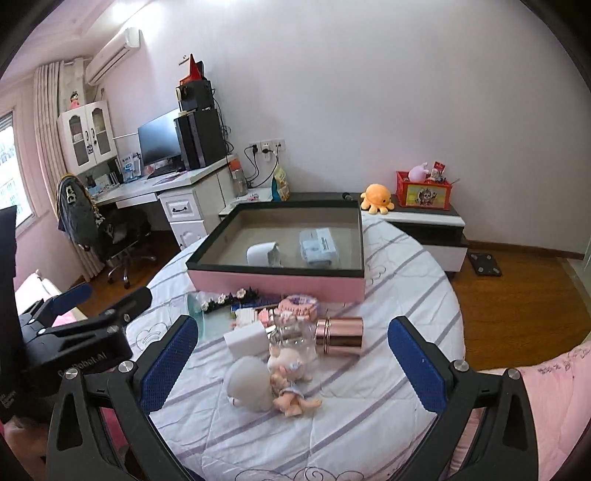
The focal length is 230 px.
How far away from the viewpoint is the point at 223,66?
1104 mm

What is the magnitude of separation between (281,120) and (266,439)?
4.994 ft

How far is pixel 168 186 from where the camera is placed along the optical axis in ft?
3.73

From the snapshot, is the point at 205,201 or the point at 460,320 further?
the point at 205,201

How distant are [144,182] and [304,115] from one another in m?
1.29

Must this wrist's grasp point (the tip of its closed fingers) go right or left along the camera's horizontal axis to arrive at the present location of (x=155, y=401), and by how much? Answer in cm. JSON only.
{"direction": "left", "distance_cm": 5.1}

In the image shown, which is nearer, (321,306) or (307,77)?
(321,306)

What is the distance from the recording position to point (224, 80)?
117.4 cm

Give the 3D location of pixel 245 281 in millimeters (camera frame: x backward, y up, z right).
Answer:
(-330, -41, -68)

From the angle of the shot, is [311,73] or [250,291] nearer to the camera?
[250,291]

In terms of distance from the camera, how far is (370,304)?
0.983 ft

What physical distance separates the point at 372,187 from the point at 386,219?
0.20 metres

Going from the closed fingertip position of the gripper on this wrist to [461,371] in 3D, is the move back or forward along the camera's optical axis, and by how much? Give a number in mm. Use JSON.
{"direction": "back", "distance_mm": 72}

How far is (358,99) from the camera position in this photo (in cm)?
109.3

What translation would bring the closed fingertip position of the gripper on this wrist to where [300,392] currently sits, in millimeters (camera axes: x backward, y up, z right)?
(-82, -112, 9)

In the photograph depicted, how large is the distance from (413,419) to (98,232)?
75.57 inches

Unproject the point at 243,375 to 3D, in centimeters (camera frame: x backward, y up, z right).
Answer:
(-17.9, -10.8, -4.2)

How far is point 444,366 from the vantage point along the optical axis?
63mm

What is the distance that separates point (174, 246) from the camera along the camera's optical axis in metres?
1.97

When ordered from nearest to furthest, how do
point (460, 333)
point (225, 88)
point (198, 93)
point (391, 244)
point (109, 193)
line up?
1. point (460, 333)
2. point (391, 244)
3. point (198, 93)
4. point (225, 88)
5. point (109, 193)

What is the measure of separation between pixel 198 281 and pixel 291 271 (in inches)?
6.55

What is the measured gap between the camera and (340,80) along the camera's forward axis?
1.05m

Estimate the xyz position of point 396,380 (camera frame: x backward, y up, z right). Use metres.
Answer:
(-0.200, -0.138, 0.114)

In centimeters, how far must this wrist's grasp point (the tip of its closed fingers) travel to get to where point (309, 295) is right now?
19.0

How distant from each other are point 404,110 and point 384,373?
4.662ft

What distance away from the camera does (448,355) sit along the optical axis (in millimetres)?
206

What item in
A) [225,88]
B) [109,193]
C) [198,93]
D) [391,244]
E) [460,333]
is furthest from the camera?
[109,193]
